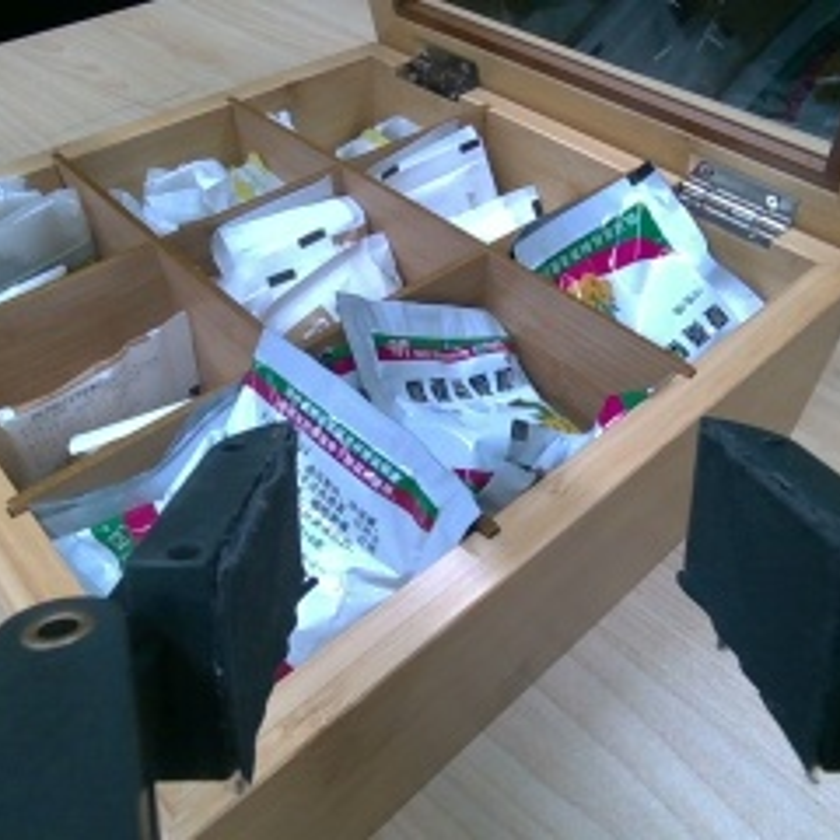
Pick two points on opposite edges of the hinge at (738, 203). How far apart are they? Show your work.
Physical span ≈ 3.8 cm
Edges: (684, 178), (789, 227)
Span in pixels = √((789 − 684)² + (227 − 178)²) = 116 px
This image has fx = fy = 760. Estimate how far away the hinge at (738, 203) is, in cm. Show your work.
Depth = focal length × physical span ÷ span in pixels = 760 × 3.8 ÷ 116 = 24.9 cm
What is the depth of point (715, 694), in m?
0.207
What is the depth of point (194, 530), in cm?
7.3
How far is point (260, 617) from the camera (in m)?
0.080
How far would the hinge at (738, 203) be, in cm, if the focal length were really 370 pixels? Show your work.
Depth = focal length × physical span ÷ span in pixels = 370 × 3.8 ÷ 116 = 12.1 cm
